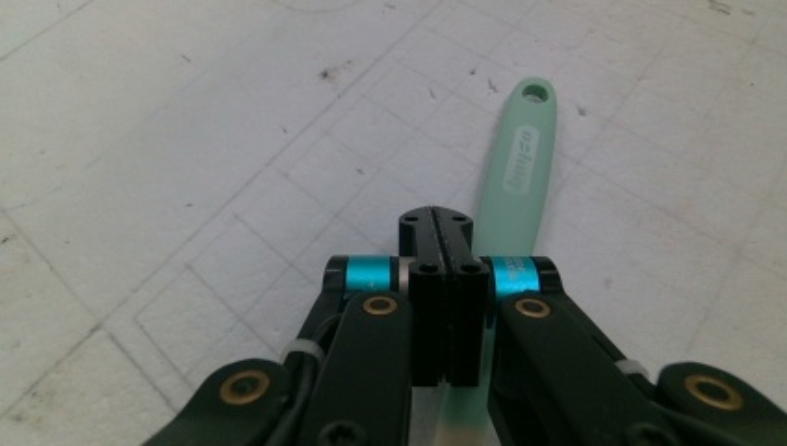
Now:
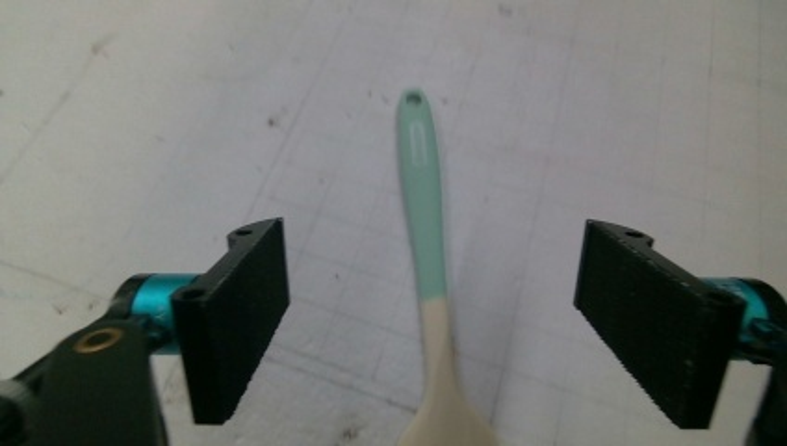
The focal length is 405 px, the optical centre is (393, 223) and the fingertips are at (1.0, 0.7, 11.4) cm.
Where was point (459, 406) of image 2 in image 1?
out of view
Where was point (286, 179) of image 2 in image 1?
[313, 154]
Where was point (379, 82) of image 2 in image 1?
[491, 61]
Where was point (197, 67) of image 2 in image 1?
out of view
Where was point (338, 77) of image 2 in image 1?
[437, 40]
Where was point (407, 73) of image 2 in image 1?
[536, 59]
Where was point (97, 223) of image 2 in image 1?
[68, 138]
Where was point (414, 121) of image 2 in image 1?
[526, 125]
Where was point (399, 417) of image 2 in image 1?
out of view
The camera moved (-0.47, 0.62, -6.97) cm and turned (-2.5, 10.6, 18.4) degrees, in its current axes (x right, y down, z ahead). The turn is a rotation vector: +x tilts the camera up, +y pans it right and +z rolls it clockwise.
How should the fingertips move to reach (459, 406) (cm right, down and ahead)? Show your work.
Match in image 1: out of view, so can't triangulate
Depth ~ 15.2 cm
Right of the camera = (x - centre x) * depth / focal length = (459 - 393) * 15.2 / 405 = 2.5 cm
Down from the camera = (y - centre y) * depth / focal length = (406 - 223) * 15.2 / 405 = 6.9 cm
From the fingertips = (right, down, depth) - fingertips = (2.5, 6.9, 15.2) - (1.0, 0.7, 11.4) = (1.5, 6.2, 3.8) cm
Between the fingers? no
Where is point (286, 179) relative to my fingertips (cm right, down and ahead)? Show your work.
Match in image 1: (313, 154)
Lens distortion: small
With the camera's turn undone = (313, 154) rotated by (2.5, -10.6, -18.4) degrees = (209, 175)
Shift in x = 209 - 286 = -77 px
Pixels from centre = 209 - 393 = -184 px
Depth = (focal length * move right - pixels from centre * move ahead) / shift = (405 * (-0.47) - (-184) * (-6.97)) / (-77) = (-190.35 - 1282.48) / (-77) = -1472.83 / (-77) = 19.1 cm
Right of the camera = (x - centre x) * depth / focal length = (286 - 393) * 19.1 / 405 = -5.0 cm
Down from the camera = (y - centre y) * depth / focal length = (179 - 223) * 19.1 / 405 = -2.1 cm
From the fingertips = (right, down, depth) - fingertips = (-5.0, -2.1, 19.1) - (1.0, 0.7, 11.4) = (-6.0, -2.8, 7.7) cm
Between the fingers? no
